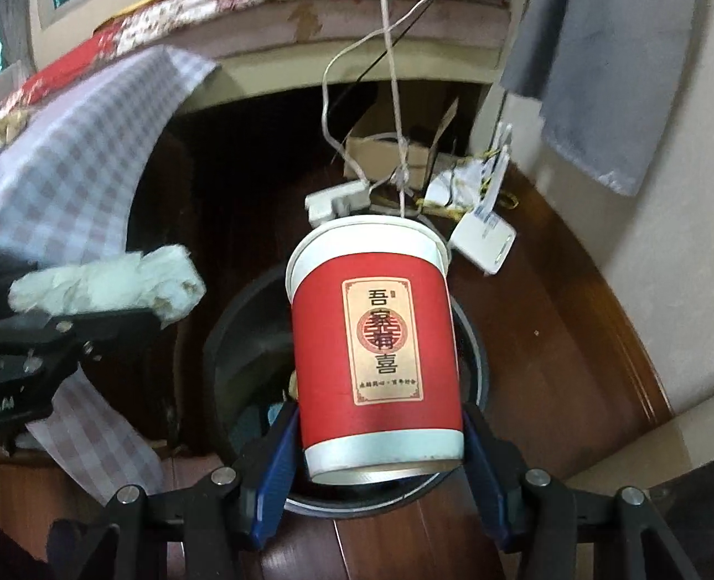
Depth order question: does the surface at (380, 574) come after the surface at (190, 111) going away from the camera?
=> no
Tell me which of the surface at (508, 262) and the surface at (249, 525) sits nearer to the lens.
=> surface at (249, 525)
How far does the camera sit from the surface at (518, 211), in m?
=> 0.741
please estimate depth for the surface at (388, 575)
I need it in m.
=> 0.333
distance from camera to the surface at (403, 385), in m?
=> 0.088
